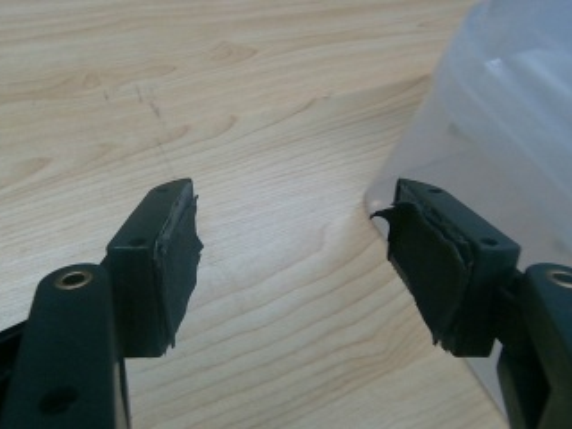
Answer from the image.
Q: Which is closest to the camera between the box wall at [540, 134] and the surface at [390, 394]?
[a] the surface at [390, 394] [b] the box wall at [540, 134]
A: [b]
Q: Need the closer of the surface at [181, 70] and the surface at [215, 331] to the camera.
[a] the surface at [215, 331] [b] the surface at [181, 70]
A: [a]
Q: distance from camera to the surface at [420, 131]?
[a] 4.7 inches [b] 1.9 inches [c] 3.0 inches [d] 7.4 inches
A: [d]
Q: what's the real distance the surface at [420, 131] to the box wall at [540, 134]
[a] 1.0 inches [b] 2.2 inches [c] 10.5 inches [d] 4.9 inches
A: [b]
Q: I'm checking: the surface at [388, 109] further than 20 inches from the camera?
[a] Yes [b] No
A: [b]
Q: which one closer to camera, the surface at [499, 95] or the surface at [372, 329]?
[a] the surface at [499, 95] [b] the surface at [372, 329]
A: [a]
